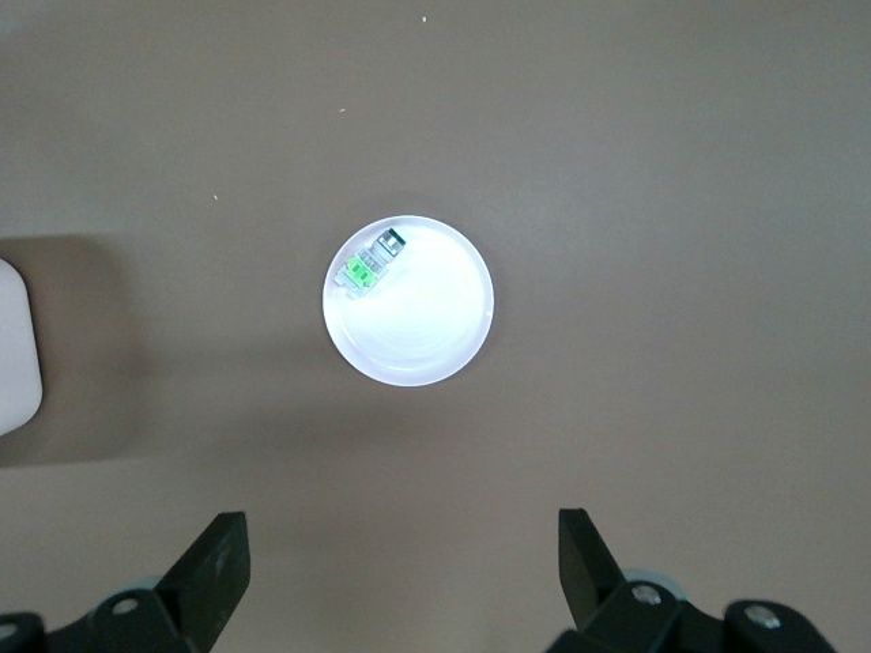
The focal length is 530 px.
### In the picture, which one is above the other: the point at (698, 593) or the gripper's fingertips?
In the picture, the gripper's fingertips are above the point at (698, 593).

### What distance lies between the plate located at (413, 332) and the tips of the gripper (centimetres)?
That's about 42.6 cm.

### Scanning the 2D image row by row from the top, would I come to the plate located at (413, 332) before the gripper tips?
Yes.

